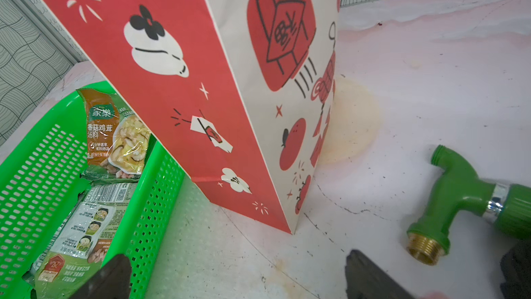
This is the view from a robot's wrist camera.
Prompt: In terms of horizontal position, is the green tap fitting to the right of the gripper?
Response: Yes.

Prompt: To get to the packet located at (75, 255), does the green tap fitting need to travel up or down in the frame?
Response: Down.

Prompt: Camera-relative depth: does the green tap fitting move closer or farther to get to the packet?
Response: Farther.

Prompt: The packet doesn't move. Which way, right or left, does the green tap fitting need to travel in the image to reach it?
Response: Left.

